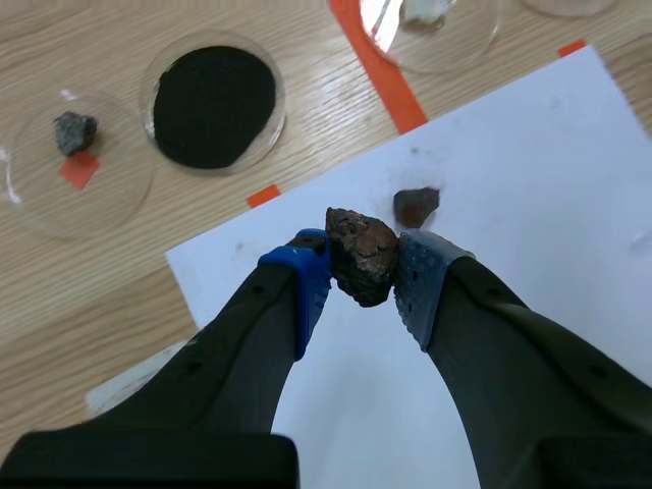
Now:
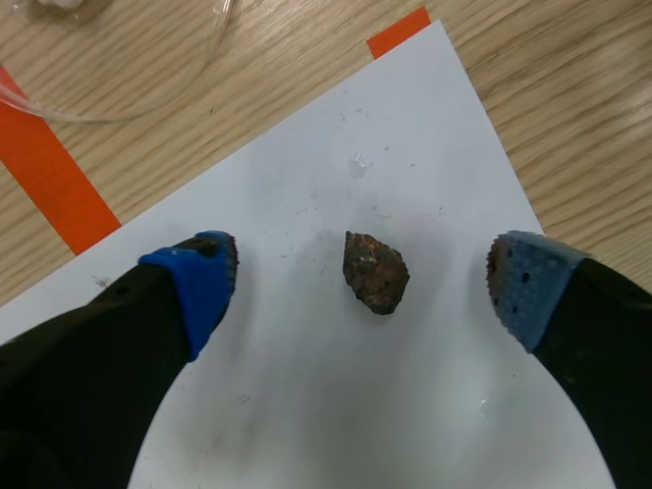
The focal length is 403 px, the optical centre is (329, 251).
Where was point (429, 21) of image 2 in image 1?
[586, 44]
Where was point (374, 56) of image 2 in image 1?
[560, 56]
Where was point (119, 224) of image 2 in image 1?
[427, 121]
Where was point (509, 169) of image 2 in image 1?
[631, 111]
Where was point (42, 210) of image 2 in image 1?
[388, 111]
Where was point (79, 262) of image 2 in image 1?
[403, 139]
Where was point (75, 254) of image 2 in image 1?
[401, 134]
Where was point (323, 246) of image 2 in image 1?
[535, 141]
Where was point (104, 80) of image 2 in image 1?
[433, 55]
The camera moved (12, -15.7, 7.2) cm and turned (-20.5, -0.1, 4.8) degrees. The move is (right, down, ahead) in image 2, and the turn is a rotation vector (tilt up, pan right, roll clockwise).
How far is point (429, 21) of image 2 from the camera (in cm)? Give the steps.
Match in image 1: (586, 44)
Lens distortion: small
With the camera's turn undone = (586, 44) rotated by (20.5, 0.1, -4.8) degrees = (642, -225)
Parallax in y = -225 - 21 = -246 px
Pixels from centre = -225 - 251 = -476 px
Depth = (focal length * move down - pixels from centre * move ahead) / parallax = (403 * (-15.7) - (-476) * 7.2) / (-246) = (-6327.1 - (-3427.2)) / (-246) = -2899.9 / (-246) = 11.8 cm
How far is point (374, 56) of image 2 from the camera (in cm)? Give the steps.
Match in image 1: (560, 56)
Lens distortion: small
With the camera's turn undone = (560, 56) rotated by (20.5, 0.1, -4.8) degrees = (605, -200)
Parallax in y = -200 - 56 = -256 px
Pixels from centre = -200 - 251 = -451 px
Depth = (focal length * move down - pixels from centre * move ahead) / parallax = (403 * (-15.7) - (-451) * 7.2) / (-256) = (-6327.1 - (-3247.2)) / (-256) = -3079.9 / (-256) = 12.0 cm
